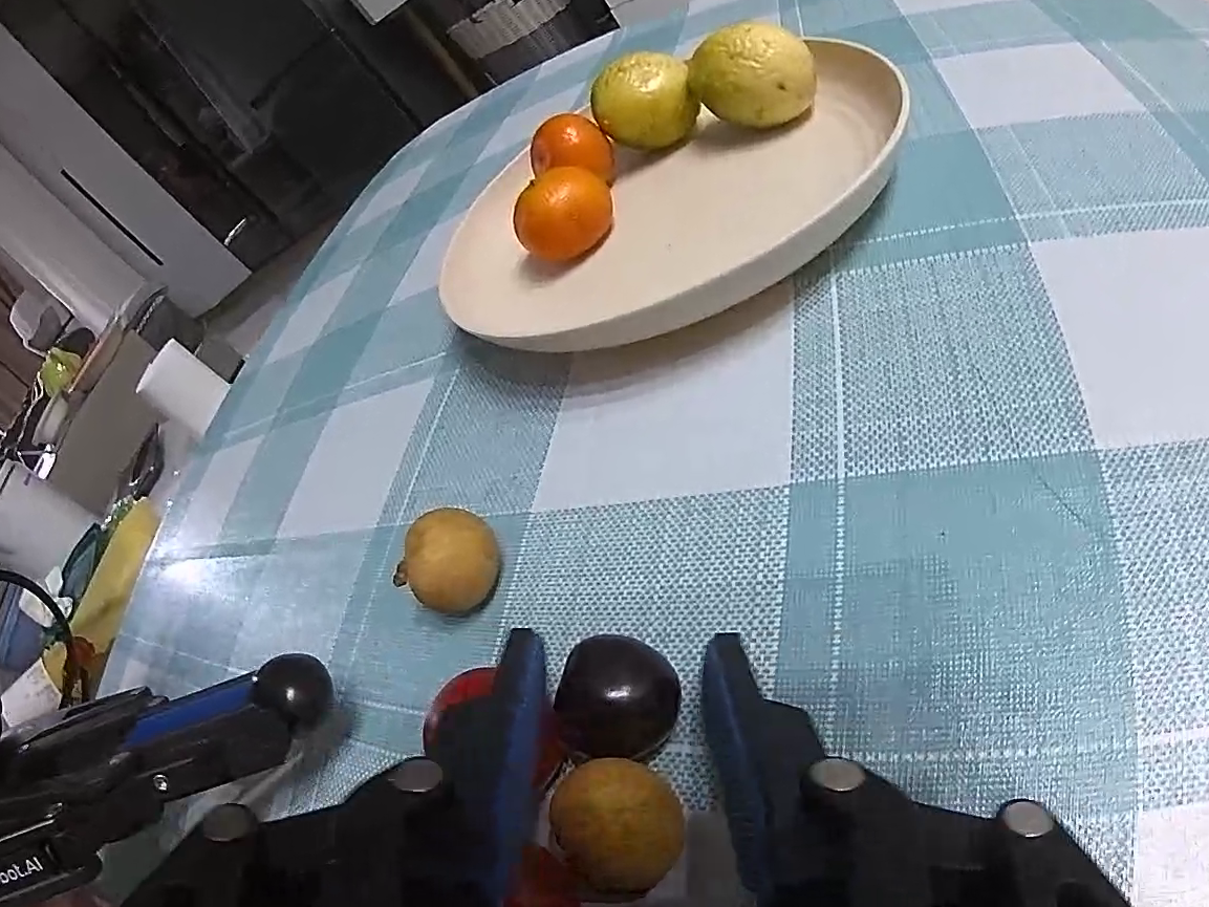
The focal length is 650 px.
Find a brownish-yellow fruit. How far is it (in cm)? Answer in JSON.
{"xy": [450, 560], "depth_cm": 17.1}
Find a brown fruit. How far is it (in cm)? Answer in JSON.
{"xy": [614, 827], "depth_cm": 10.8}
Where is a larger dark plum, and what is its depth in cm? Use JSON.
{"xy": [620, 696], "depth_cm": 12.5}
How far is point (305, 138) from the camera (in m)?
2.146
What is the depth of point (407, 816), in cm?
7.1
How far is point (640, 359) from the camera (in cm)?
20.8
